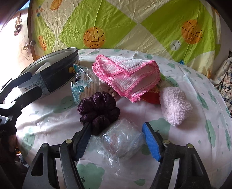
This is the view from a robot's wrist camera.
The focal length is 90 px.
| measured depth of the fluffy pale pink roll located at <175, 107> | 12 cm |
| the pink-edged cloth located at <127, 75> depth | 13 cm |
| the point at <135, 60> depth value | 14 cm |
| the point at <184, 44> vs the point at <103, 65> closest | the point at <103, 65> |
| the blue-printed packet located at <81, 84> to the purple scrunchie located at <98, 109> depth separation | 4 cm |
